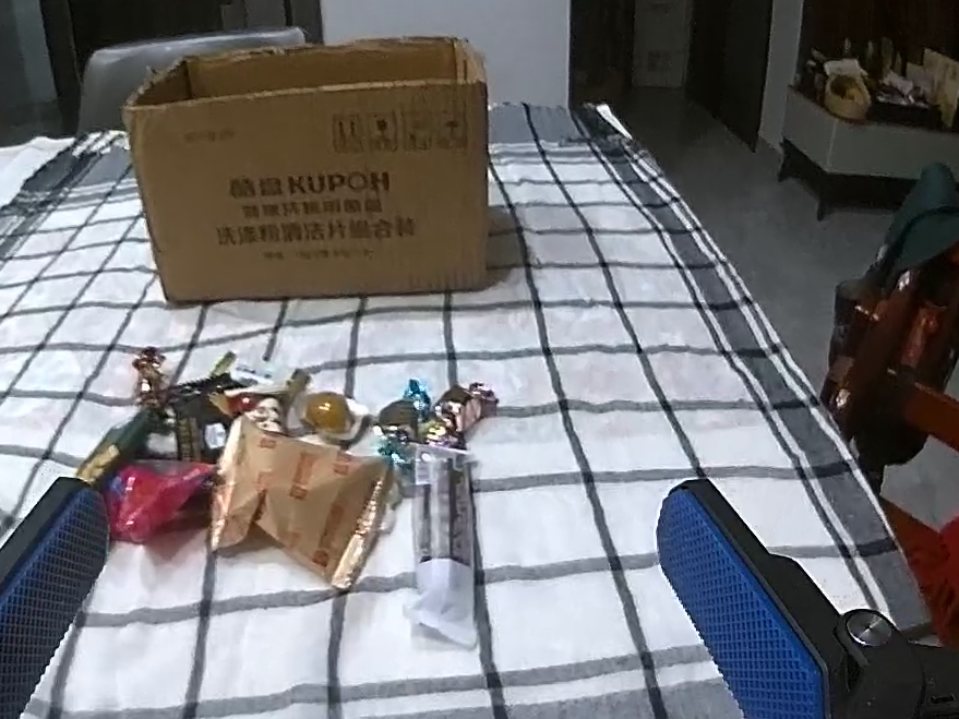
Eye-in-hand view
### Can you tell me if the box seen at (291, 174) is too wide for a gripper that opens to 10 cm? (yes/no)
Yes

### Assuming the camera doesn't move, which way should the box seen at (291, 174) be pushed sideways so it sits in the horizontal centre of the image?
Right

